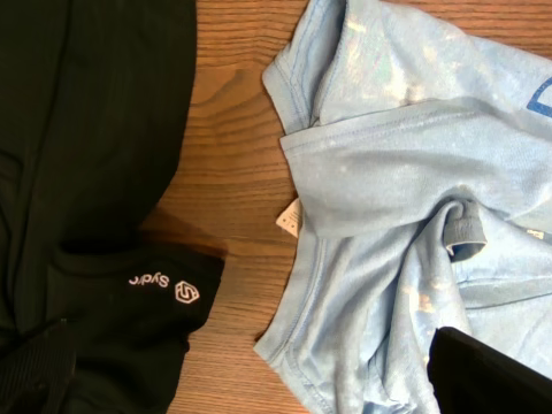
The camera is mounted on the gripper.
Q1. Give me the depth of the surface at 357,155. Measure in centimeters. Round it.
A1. The surface at 357,155 sits about 25cm away.

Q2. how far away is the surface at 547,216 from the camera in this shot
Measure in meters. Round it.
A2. 0.25m, roughly.

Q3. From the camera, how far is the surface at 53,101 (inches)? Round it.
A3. Maybe 10in.

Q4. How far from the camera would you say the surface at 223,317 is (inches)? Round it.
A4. 12in or so.

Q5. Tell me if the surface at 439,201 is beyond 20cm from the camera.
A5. yes

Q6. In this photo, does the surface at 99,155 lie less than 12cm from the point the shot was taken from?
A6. no

